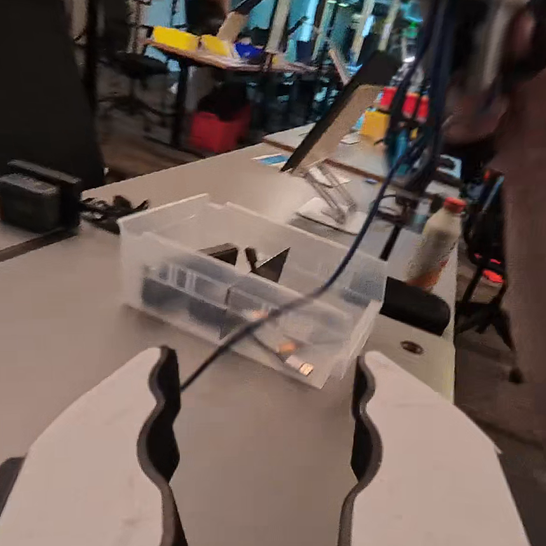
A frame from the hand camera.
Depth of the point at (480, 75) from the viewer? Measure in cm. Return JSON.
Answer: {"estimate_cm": 35.4}
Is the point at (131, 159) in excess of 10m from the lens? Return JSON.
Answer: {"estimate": false}
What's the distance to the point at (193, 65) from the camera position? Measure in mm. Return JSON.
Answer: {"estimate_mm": 4870}
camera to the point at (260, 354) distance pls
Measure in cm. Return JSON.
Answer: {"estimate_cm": 58.1}
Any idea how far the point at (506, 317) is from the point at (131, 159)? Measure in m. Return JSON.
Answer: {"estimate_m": 2.853}
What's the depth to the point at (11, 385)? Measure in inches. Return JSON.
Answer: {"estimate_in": 17.3}
